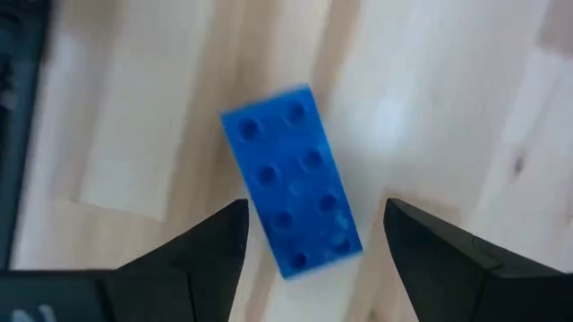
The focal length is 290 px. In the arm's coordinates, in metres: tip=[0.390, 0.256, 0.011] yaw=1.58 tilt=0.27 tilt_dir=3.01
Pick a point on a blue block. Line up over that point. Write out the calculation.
Blue block: pixel (291, 179)
Spot straight below the gripper: (318, 211)
Gap right in the picture: about -0.011 m
Gap up in the picture: about 0.014 m
Picture right, in the arm's axes = (cos(yaw), sin(yaw)) = (cos(1.58), sin(1.58)) = (-0.009, 1.000)
Picture up, in the arm's axes = (-sin(yaw), cos(yaw)) = (-1.000, -0.009)
Move = gap right * picture right + gap up * picture up = -0.011 * (-0.009, 1.000) + 0.014 * (-1.000, -0.009) = (-0.014, -0.011) m
New position = tip + move = (0.390, 0.256) + (-0.014, -0.011) = (0.376, 0.245) m
Distance to move = sqrt((-0.014)^2 + (-0.011)^2) = 0.018 m
Already lined up (within 0.02 m)? 0.018 < 0.02, so yes
